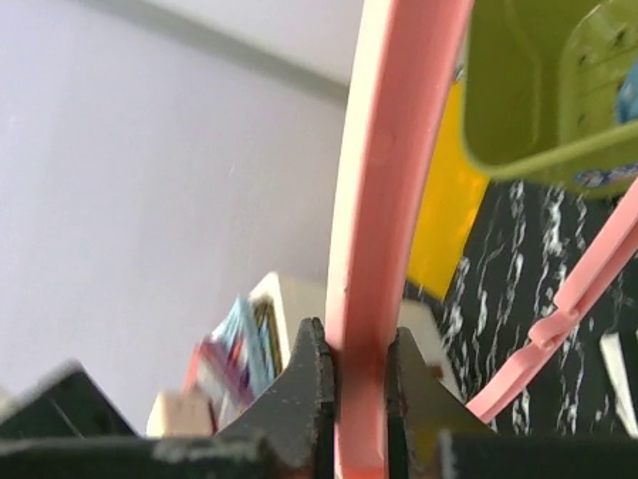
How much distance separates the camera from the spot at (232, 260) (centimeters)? approx. 90.4 centimeters
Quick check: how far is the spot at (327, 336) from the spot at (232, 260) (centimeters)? approx. 79.9 centimeters
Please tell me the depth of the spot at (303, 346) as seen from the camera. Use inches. approx. 4.9 inches
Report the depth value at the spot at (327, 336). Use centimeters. approx. 11.7 centimeters
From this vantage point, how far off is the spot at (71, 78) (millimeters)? approx. 825 millimeters
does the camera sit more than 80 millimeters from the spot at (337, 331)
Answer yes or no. yes
